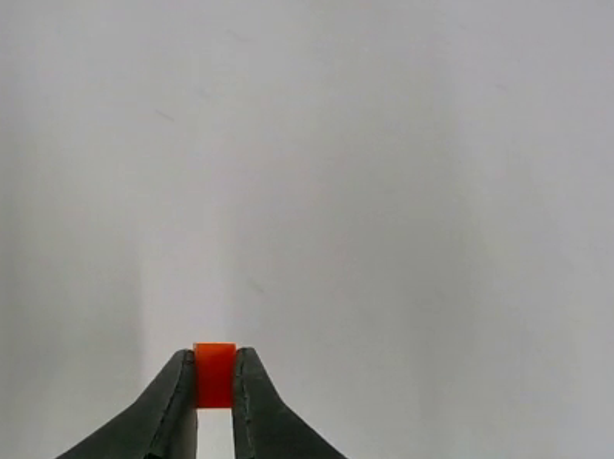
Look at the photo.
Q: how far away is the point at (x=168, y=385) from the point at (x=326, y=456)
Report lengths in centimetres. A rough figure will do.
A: 4 cm
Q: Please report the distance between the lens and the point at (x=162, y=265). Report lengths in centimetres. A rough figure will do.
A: 24 cm
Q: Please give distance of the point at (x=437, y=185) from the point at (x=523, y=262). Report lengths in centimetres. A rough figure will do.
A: 5 cm
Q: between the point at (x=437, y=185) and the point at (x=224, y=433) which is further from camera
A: the point at (x=437, y=185)
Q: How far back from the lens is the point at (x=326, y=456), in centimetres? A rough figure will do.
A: 8 cm
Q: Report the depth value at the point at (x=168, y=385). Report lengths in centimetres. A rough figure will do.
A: 11 cm
